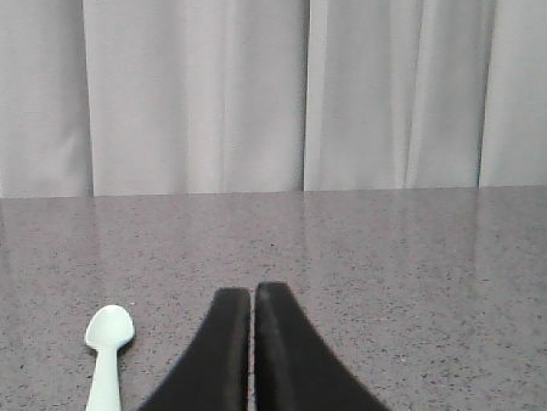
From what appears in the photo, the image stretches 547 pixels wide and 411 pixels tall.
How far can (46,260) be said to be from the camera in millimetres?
560

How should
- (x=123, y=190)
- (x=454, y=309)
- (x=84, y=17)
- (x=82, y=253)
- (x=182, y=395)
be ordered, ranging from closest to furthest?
1. (x=182, y=395)
2. (x=454, y=309)
3. (x=82, y=253)
4. (x=84, y=17)
5. (x=123, y=190)

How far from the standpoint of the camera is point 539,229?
63.7 centimetres

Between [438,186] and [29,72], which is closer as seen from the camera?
[29,72]

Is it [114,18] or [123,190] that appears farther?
[123,190]

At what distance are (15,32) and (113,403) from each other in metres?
0.530

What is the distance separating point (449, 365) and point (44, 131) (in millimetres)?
564

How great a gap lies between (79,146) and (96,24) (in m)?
0.154

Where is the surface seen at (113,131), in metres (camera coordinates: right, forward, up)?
(-0.202, 0.749, 0.093)

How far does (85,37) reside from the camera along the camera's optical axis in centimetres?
71.0

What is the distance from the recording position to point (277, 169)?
78.1 centimetres

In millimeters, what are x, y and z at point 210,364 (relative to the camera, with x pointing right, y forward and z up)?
(-9, 87, -23)

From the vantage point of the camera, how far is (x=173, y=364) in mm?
391

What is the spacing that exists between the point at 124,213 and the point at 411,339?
1.282 ft

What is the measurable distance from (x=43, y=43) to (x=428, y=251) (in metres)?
0.505

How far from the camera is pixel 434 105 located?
764 mm

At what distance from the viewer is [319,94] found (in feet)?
2.442

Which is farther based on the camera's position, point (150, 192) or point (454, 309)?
point (150, 192)

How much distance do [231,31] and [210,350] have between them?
0.665 m

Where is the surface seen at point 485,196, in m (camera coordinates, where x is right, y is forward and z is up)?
(0.259, 0.753, 0.012)

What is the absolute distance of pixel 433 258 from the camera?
22.23 inches

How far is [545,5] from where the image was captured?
2.391 ft

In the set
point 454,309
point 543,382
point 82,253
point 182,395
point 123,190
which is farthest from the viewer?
point 123,190
